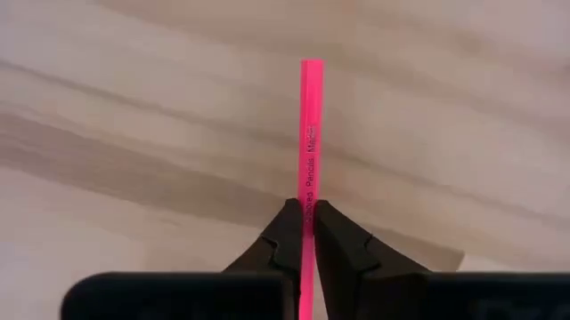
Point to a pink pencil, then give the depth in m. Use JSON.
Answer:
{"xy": [309, 133], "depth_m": 0.102}

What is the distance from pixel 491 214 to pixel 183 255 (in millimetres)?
147

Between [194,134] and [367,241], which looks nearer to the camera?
[367,241]

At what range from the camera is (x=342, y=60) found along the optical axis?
0.121 meters

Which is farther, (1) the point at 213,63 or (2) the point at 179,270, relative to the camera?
(2) the point at 179,270

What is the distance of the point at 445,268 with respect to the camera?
0.136 meters

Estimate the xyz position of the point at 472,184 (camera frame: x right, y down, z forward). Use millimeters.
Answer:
(84, 10, 127)

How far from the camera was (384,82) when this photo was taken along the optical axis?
12.1 centimetres

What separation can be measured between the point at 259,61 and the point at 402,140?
7.1 centimetres

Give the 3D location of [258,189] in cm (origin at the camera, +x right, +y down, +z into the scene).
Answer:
(-1.1, 1.3, 13.4)

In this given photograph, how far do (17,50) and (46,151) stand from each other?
0.153 feet

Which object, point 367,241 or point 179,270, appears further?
point 179,270

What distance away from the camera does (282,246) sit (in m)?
0.068

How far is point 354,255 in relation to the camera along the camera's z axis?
0.066 metres

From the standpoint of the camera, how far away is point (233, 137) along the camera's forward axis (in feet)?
0.427

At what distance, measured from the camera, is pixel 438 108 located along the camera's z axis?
12.2cm

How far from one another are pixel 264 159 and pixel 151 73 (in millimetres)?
63

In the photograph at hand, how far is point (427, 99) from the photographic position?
12.1 centimetres
